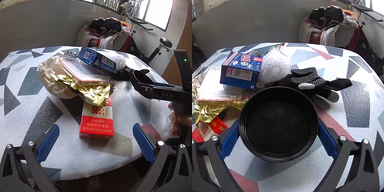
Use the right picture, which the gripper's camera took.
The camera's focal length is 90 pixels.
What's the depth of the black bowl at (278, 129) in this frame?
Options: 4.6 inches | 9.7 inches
4.6 inches
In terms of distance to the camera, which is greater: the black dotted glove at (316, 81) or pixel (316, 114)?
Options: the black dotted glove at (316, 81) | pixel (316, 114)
the black dotted glove at (316, 81)
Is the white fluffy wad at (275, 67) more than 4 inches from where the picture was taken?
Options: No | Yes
Yes
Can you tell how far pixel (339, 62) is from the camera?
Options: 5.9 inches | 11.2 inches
11.2 inches
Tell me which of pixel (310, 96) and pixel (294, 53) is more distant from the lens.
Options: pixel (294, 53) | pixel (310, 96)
pixel (294, 53)
